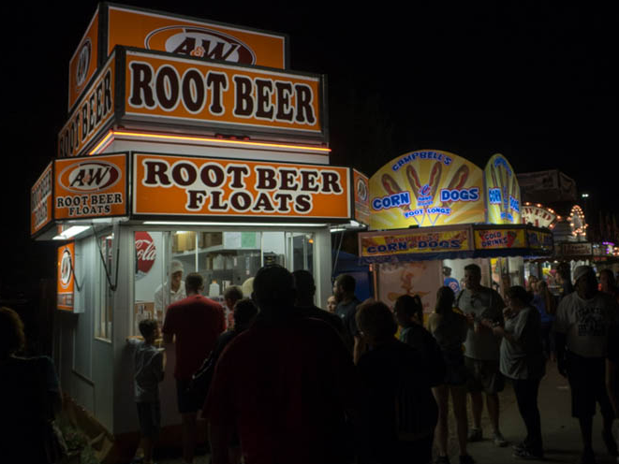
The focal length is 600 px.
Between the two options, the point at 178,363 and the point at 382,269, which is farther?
the point at 382,269

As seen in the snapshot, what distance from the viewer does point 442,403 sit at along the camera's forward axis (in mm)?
5975

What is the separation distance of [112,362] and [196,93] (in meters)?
3.78

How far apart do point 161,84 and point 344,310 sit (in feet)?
13.7

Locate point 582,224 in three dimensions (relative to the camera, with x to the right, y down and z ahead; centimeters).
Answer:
(1387, -33, 2901)

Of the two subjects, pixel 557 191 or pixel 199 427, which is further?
pixel 557 191

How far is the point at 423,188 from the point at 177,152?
720 centimetres

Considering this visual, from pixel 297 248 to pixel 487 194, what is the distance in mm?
6118

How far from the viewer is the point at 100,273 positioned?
8952 mm

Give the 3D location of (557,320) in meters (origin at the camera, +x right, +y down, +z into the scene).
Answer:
(2.66, 0.95, 6.20)

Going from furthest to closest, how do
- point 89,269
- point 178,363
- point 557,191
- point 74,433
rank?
point 557,191
point 89,269
point 74,433
point 178,363

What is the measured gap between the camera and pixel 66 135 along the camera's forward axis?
39.1ft

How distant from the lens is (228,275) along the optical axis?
1003cm

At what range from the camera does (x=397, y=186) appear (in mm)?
14580

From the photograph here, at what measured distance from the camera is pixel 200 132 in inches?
348

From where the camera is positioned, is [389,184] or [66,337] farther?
[389,184]

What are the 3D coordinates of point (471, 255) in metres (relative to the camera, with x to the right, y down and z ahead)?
(3.50, 0.52, 12.62)

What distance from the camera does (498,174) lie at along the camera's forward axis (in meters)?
14.6

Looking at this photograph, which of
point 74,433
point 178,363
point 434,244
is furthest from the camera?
point 434,244

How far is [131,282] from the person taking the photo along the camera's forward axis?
7786 millimetres

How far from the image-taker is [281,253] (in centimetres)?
964

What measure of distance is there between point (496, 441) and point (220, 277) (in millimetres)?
5154

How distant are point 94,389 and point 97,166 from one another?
318cm
